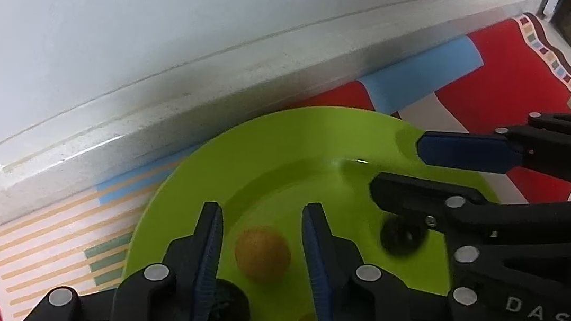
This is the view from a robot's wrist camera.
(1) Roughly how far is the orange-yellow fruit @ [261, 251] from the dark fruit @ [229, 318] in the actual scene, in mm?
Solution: It comes to 34 mm.
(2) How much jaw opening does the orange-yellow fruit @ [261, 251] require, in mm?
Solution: It measures about 26 mm.
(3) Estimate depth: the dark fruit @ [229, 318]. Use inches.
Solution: I'd say 5 in.
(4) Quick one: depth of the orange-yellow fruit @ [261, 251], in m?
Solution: It's roughly 0.14 m from the lens.
